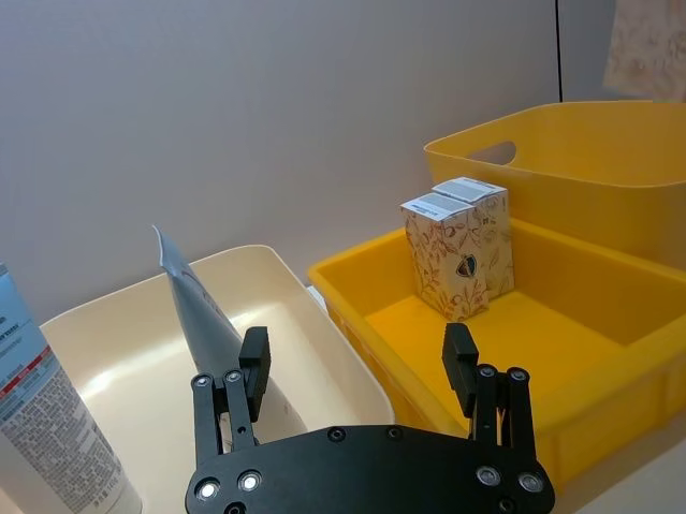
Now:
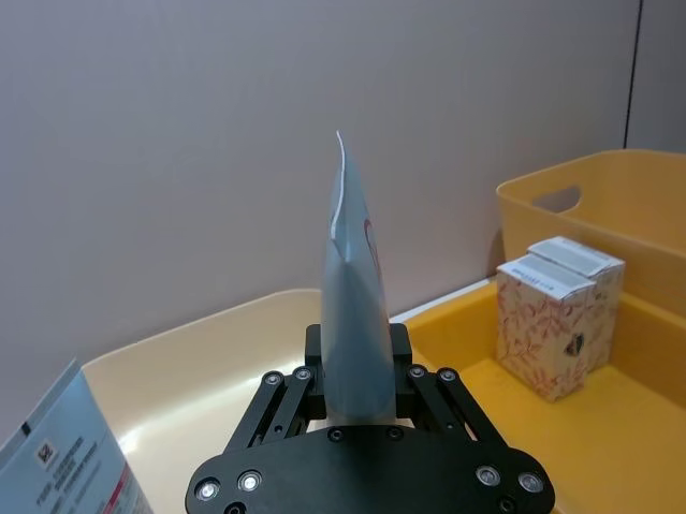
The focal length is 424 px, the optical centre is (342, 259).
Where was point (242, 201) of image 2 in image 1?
[185, 169]
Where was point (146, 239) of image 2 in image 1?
[104, 205]
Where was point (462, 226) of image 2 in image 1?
[401, 186]
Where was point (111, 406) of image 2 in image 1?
[84, 351]
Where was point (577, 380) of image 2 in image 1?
[478, 301]
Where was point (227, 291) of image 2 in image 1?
[181, 250]
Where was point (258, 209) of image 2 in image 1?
[201, 176]
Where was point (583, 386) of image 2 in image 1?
[487, 308]
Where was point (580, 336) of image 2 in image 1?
[470, 257]
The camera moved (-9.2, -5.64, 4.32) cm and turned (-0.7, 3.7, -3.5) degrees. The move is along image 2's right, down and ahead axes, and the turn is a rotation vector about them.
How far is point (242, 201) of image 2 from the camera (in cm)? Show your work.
Match in image 1: (185, 169)
Lens distortion: small
Without the rotation = (185, 169) rotated by (0.7, -3.7, 3.5) degrees = (159, 151)
Disparity in x = 159 - 242 = -83 px
Pixels from centre = 159 - 342 = -183 px
Depth = (focal length * move right - pixels from centre * move ahead) / disparity = (424 * (-9.2) - (-183) * 4.32) / (-83) = (-3900.8 - (-790.56)) / (-83) = -3110.24 / (-83) = 37.5 cm
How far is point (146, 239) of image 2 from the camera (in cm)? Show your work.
Match in image 1: (104, 205)
Lens distortion: small
Without the rotation = (104, 205) rotated by (0.7, -3.7, 3.5) degrees = (70, 182)
Disparity in x = 70 - 146 = -76 px
Pixels from centre = 70 - 342 = -272 px
Depth = (focal length * move right - pixels from centre * move ahead) / disparity = (424 * (-9.2) - (-272) * 4.32) / (-76) = (-3900.8 - (-1175.04)) / (-76) = -2725.76 / (-76) = 35.9 cm
